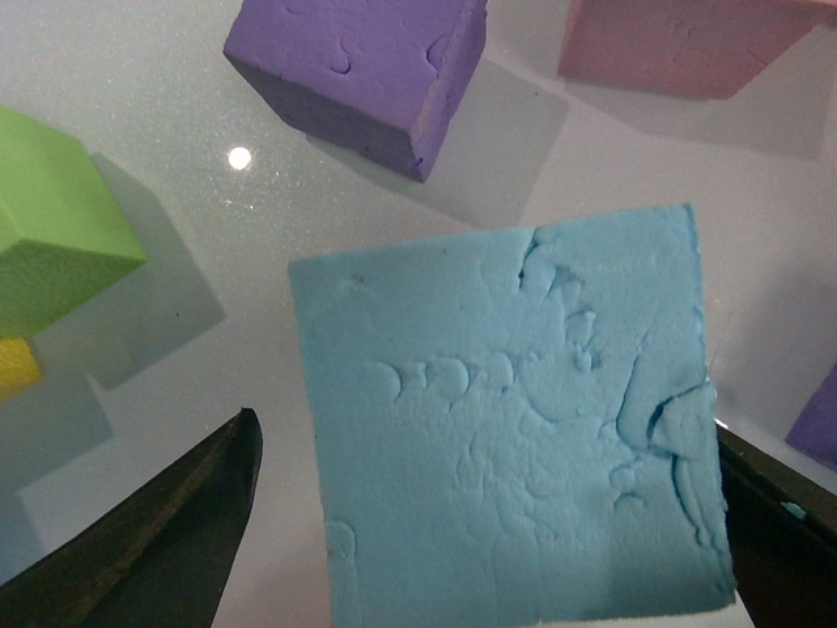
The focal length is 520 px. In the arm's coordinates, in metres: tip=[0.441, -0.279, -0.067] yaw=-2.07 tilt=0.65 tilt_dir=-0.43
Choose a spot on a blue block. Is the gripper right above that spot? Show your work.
Blue block: at (523, 431)
Going straight down, the gripper lands at: (463, 431)
Error right in the picture: about 0.008 m
Error up in the picture: about 0.002 m
Picture right, in the arm's axes = (cos(yaw), sin(yaw)) = (cos(-2.07), sin(-2.07)) = (-0.479, -0.878)
Picture up, in the arm's axes = (-sin(yaw), cos(yaw)) = (0.878, -0.479)
Move = error right * picture right + error up * picture up = 0.008 * (-0.479, -0.878) + 0.002 * (0.878, -0.479) = (-0.002, -0.008) m
Target = tip + move = (0.441, -0.279) + (-0.002, -0.008) = (0.439, -0.287) m
Distance to move = sqrt((-0.002)^2 + (-0.008)^2) = 0.008 m
Lined up (within 0.02 m)? 0.008 < 0.02, so yes
